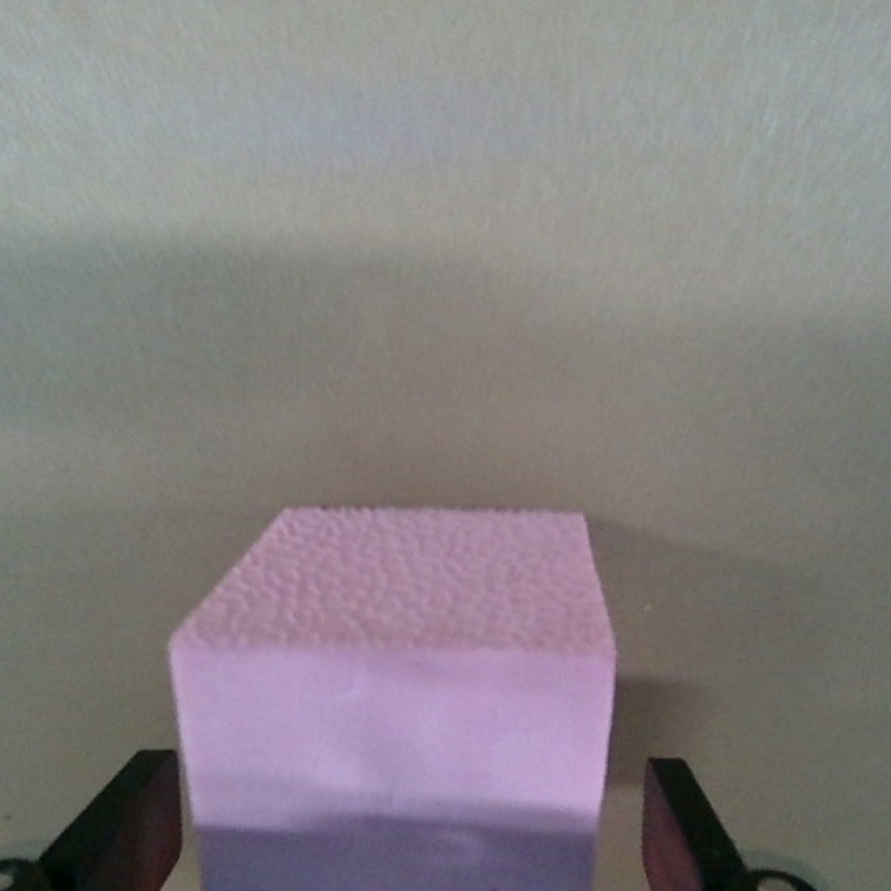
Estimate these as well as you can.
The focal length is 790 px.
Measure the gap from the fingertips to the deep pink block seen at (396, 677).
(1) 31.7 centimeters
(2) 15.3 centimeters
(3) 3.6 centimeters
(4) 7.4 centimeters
4
